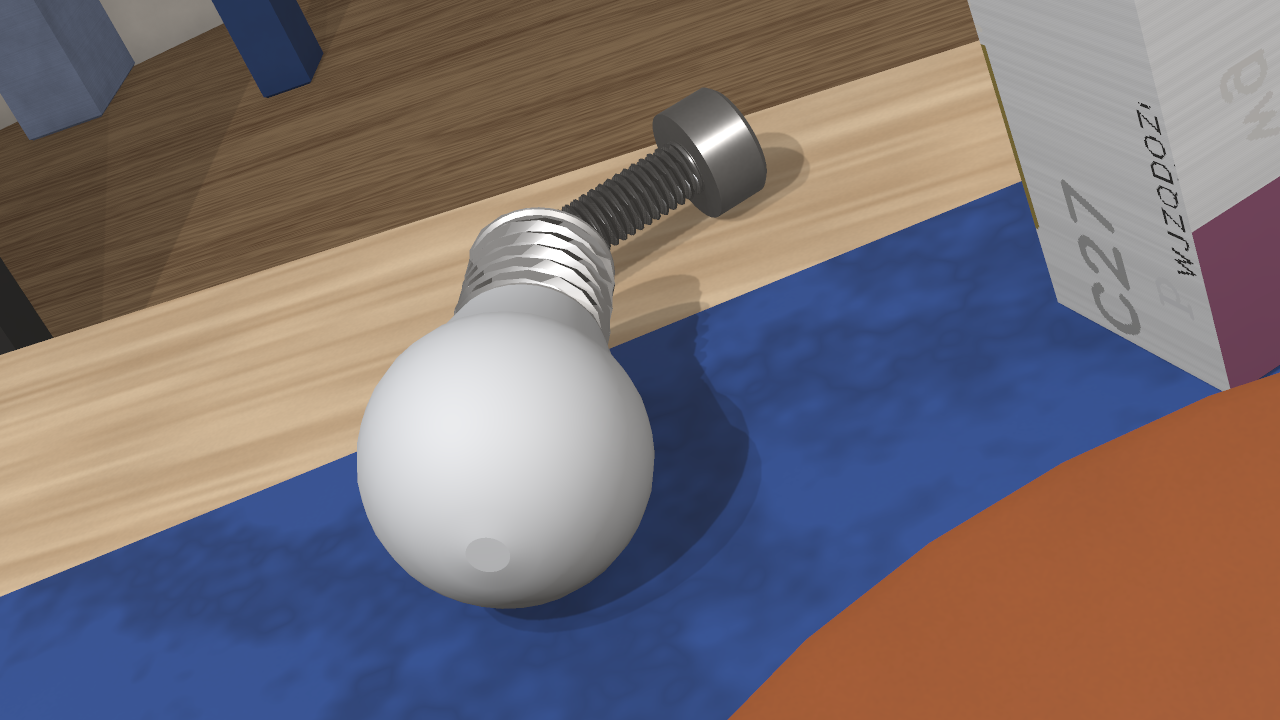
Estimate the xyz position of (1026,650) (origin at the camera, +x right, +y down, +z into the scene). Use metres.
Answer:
(0.044, 0.033, 0.209)

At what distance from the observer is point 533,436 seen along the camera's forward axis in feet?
0.819

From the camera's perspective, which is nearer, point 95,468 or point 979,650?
point 979,650

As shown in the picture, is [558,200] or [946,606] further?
[558,200]

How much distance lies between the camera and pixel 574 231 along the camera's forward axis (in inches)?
12.01

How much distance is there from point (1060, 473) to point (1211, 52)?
58mm

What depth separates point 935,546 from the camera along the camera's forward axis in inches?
8.61

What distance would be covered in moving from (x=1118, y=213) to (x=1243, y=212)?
0.018m

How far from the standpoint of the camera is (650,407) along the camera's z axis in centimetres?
30.8

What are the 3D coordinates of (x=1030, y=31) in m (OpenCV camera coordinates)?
(0.053, -0.045, 0.250)

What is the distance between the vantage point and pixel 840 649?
211 mm

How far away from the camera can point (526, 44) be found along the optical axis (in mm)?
2197

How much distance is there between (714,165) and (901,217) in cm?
3.7

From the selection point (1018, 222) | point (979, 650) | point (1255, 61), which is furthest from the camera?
point (1018, 222)

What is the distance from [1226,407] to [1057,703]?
4.3 cm

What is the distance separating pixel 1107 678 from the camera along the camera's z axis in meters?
0.205

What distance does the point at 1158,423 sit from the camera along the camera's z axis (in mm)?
222

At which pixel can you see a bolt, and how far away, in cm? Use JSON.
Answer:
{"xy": [681, 167], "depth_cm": 34.5}
